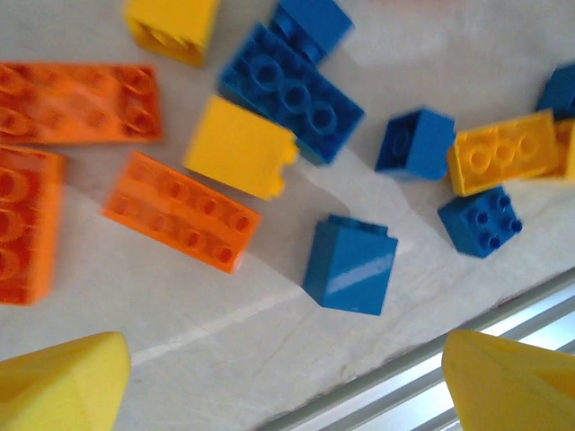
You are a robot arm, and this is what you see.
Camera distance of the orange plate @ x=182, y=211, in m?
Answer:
Close to 0.155 m.
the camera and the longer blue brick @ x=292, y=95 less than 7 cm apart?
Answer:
No.
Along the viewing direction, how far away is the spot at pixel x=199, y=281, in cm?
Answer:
It's about 18.0 cm away.
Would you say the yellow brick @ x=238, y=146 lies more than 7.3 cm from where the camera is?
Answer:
Yes.
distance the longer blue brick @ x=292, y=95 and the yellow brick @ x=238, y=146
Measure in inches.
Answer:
Best guess: 1.5 in.
